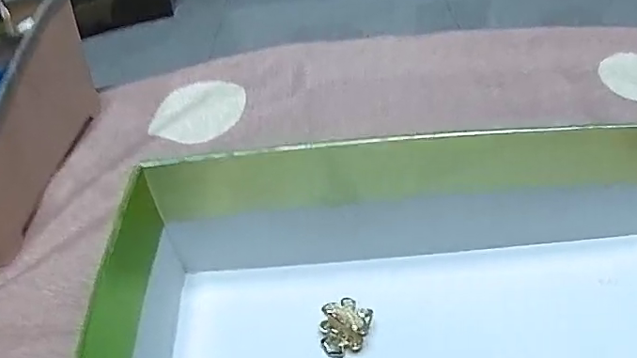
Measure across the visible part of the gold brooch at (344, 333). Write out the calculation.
Actual size ≈ 2.6 cm
Edge pixels: (341, 357), (349, 297)
Size in the image = √((349 - 341)² + (357 - 297)²) = 61 px
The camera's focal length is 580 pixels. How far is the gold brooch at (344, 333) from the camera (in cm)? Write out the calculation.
Depth = focal length · actual size / size in the image = 580 · 2.6 / 61 = 24.7 cm
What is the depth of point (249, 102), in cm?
37.1
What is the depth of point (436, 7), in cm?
143.5
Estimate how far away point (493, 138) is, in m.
0.232
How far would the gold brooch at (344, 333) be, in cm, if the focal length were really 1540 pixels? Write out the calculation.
Depth = focal length · actual size / size in the image = 1540 · 2.6 / 61 = 65.6 cm
